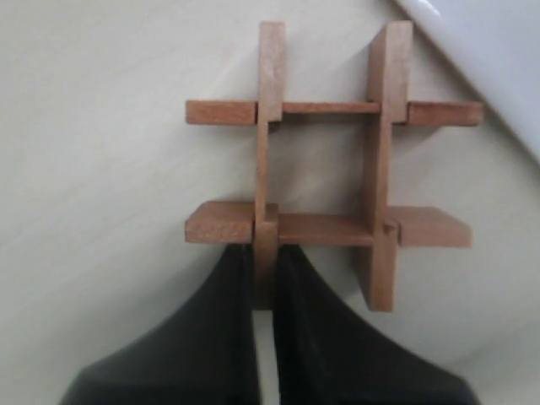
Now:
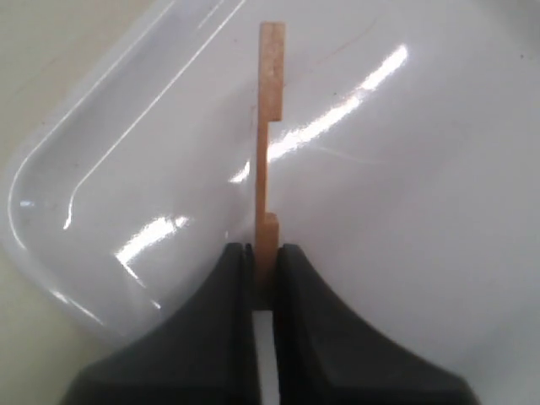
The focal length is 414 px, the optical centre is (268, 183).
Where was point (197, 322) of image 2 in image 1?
on the gripper
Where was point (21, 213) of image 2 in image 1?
out of view
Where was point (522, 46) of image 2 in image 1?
out of view
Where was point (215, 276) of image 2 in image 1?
on the gripper
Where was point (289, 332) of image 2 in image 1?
on the gripper
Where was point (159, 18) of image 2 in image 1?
out of view
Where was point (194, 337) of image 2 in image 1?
on the gripper
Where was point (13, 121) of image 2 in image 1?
out of view
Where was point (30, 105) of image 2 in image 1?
out of view
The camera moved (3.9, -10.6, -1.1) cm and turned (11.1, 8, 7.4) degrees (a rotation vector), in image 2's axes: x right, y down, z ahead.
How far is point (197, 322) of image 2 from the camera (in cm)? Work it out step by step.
Match in image 1: it moves with the camera, so can't triangulate
Estimated depth ≈ 7.4 cm
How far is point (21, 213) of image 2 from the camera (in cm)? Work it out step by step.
Match in image 1: out of view, so can't triangulate
Estimated depth ≈ 14.4 cm
